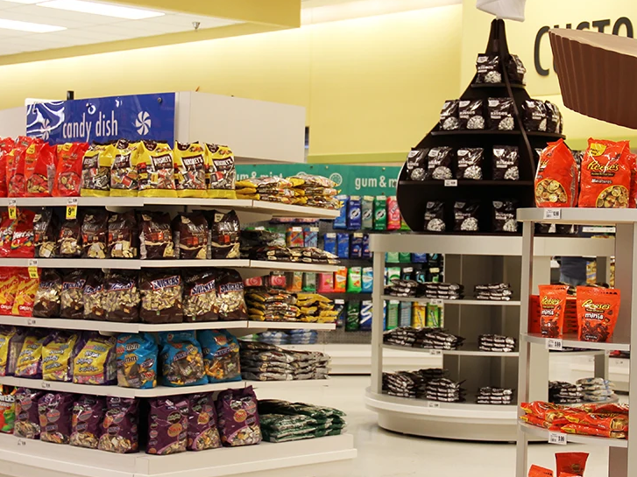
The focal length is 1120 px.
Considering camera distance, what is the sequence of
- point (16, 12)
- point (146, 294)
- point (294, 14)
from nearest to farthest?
point (146, 294) → point (294, 14) → point (16, 12)

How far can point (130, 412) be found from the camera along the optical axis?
17.0ft

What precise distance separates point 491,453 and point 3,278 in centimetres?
313

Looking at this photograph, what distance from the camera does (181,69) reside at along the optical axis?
51.5 ft

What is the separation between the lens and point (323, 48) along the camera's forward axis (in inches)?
562

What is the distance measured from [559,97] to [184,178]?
697 centimetres

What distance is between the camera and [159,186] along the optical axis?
5212 mm

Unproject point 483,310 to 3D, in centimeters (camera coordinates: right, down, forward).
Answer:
(113, 49, 766)

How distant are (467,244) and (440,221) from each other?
17.0 inches

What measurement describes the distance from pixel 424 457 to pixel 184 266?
2299 millimetres

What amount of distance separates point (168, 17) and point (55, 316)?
904cm

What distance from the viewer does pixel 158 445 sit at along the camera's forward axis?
5.15 m

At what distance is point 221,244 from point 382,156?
8.47m

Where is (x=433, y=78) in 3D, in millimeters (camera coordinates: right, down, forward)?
(1350, -1889, 13095)

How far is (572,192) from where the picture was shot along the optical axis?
403cm

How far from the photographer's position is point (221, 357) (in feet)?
17.6

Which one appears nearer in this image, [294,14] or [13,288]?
[13,288]

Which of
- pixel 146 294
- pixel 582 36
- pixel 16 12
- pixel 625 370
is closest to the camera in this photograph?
pixel 582 36

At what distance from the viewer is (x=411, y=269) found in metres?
9.85

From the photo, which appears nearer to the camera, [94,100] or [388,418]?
[94,100]

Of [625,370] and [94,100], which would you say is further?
[625,370]

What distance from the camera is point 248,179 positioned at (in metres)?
5.67

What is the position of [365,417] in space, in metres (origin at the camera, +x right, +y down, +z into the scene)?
(0.35, 1.33, 8.34)
